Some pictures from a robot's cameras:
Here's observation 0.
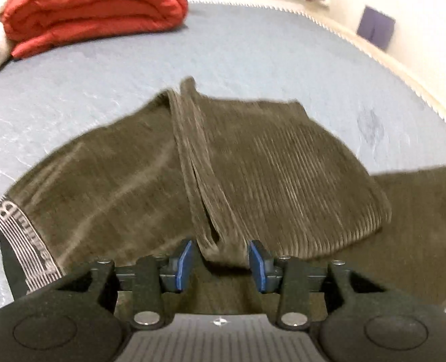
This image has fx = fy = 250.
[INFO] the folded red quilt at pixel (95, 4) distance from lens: 509 millimeters.
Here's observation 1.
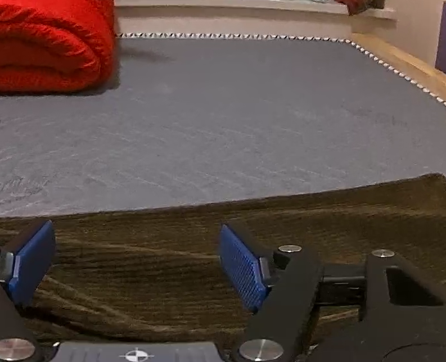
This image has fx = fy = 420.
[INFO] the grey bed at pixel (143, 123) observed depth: 764 millimeters.
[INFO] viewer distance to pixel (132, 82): 967 millimeters.
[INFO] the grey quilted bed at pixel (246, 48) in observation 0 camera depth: 646 millimeters.
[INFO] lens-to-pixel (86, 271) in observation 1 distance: 394 millimeters.
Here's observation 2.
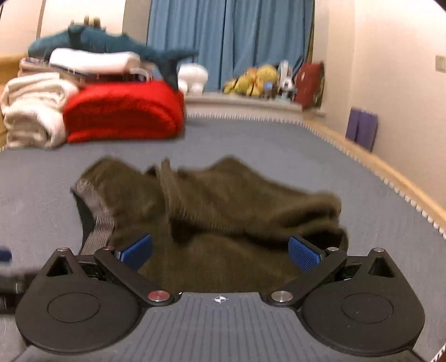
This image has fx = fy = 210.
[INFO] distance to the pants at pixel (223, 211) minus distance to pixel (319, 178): -255 millimeters.
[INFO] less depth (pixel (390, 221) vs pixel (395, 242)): Pixel (395, 242).
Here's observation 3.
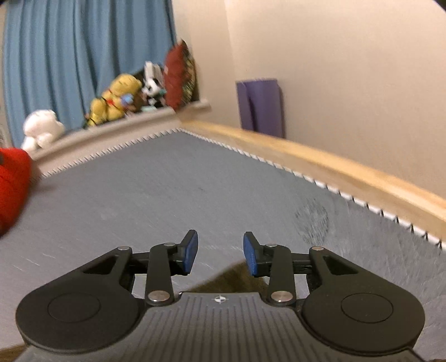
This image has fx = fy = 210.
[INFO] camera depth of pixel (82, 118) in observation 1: 772 millimeters.
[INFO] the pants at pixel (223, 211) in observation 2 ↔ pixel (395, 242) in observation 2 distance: 437 millimeters.
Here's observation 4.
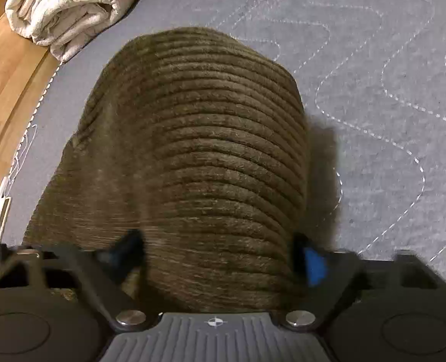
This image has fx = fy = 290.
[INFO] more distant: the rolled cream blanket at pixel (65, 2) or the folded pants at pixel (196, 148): The rolled cream blanket.
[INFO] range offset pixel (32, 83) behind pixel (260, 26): 696 millimeters.
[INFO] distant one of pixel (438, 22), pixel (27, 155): Pixel (27, 155).
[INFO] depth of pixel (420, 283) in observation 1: 84 millimeters.
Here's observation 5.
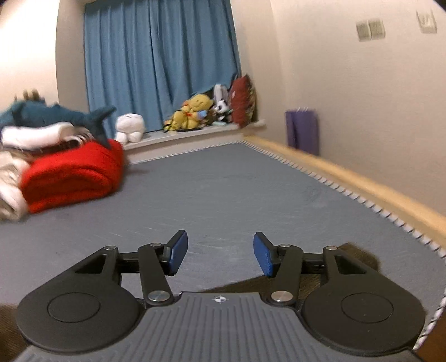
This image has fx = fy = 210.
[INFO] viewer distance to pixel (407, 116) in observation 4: 162 millimeters.
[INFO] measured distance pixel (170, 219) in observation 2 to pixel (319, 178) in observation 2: 526 millimeters.
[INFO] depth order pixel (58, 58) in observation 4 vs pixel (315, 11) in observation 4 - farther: Pixel (58, 58) in observation 4.
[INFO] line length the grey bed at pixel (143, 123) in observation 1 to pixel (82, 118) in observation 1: 121 millimeters.
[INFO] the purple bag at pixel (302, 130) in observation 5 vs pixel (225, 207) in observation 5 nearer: Pixel (225, 207) in observation 5.
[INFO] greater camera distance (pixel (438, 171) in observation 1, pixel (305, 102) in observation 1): Pixel (305, 102) in observation 1.
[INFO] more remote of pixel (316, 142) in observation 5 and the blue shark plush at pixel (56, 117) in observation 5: Pixel (316, 142) in observation 5.
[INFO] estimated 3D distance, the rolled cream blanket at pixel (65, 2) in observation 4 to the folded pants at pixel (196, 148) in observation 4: 1010 millimeters.
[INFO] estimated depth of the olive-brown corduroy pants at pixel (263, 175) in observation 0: 250 millimeters.
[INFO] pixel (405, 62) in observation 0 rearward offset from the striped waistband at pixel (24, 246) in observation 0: 855 millimeters.
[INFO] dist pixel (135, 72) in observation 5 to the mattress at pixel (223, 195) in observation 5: 1767 millimeters.
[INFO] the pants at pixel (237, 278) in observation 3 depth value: 204 millimeters.
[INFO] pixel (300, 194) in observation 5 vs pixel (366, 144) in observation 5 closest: Pixel (300, 194) in observation 5.
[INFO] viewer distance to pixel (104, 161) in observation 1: 632 millimeters.
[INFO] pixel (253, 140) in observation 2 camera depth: 964 millimeters.
